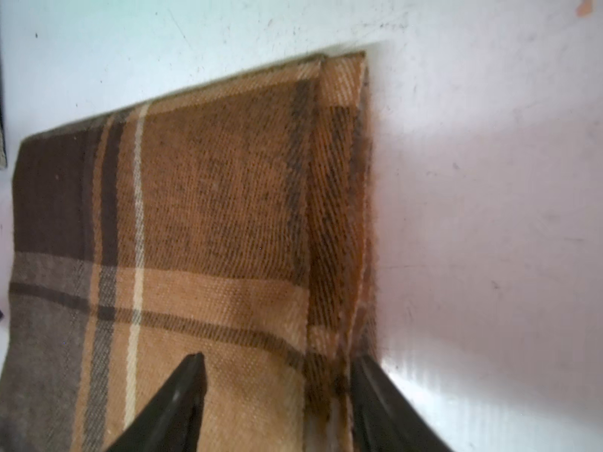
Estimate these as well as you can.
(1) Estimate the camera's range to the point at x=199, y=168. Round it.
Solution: approximately 5 inches
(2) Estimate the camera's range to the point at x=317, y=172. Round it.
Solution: approximately 4 inches
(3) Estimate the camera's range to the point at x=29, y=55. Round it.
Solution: approximately 9 inches
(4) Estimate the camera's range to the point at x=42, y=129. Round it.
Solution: approximately 9 inches
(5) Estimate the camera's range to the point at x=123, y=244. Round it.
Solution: approximately 5 inches
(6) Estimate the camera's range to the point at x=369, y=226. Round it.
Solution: approximately 5 inches
